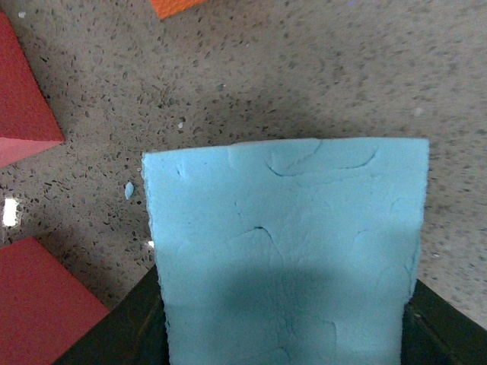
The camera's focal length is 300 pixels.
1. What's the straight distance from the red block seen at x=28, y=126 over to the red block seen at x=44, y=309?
The distance separating the red block seen at x=28, y=126 and the red block seen at x=44, y=309 is roughly 0.070 metres.
